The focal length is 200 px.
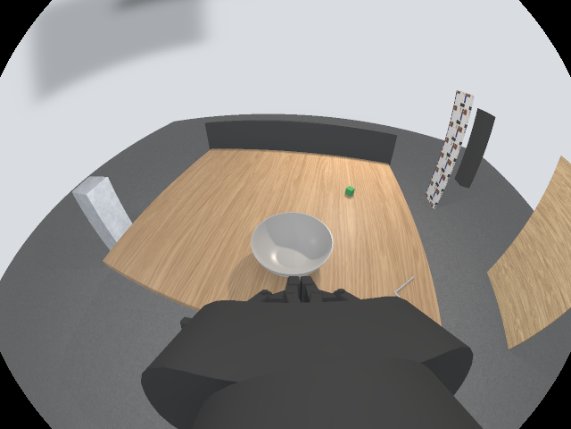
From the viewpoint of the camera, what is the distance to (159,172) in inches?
89.60

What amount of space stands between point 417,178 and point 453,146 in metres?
0.863

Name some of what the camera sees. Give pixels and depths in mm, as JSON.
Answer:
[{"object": "bowl", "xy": [292, 244], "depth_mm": 503}, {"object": "cube", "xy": [350, 190], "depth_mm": 654}, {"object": "hex key", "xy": [402, 286], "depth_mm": 390}]

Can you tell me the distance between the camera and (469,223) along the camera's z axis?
1.416 metres

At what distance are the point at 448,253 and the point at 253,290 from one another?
1586 mm

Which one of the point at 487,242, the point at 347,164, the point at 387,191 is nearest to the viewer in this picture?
the point at 387,191

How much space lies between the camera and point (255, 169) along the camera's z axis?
82.3 cm

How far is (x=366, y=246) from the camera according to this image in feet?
1.626

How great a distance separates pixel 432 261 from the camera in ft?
3.766

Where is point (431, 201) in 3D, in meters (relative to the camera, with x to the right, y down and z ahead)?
(1.495, -0.133, 1.635)

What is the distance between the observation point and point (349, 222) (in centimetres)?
56.5

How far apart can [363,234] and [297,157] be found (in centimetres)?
52.5

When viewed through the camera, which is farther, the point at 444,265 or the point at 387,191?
the point at 444,265

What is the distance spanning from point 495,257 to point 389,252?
71.67 inches

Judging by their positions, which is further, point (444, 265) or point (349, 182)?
point (444, 265)

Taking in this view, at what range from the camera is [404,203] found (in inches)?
25.05

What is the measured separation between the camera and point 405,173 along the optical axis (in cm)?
212.4

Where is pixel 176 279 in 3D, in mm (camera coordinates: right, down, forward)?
(-271, 160, 419)
